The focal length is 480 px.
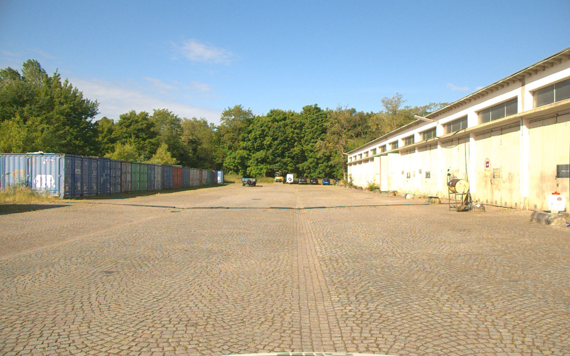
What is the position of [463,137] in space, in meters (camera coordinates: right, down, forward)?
(10.26, -2.10, 28.30)

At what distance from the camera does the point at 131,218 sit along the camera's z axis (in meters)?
19.4

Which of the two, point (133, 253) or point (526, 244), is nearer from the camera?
point (133, 253)

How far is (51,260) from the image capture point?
30.1 feet

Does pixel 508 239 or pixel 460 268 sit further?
pixel 508 239

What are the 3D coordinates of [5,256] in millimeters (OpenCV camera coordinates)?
(-5783, 1583, 9748)

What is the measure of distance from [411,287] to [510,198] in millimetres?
17608

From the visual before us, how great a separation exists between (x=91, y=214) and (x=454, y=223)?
47.8 ft

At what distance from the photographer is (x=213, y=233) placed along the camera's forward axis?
13.3 m

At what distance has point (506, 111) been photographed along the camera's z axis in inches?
895

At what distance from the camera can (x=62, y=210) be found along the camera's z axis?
21893 millimetres

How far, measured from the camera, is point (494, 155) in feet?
78.5

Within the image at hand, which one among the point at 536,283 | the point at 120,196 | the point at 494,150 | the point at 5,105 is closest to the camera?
the point at 536,283

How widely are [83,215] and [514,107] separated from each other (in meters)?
19.3

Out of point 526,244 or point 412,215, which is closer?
point 526,244

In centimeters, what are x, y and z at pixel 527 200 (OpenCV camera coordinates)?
(1012, 102, 2039)

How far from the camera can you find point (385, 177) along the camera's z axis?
49.5 m

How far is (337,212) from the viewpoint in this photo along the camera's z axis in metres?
22.3

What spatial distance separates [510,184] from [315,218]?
379 inches

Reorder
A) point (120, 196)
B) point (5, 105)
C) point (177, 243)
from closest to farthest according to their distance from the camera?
point (177, 243) → point (120, 196) → point (5, 105)

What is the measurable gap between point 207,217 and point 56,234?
649cm

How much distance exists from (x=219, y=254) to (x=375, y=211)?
44.6 feet

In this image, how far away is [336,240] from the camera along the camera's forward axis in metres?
12.1
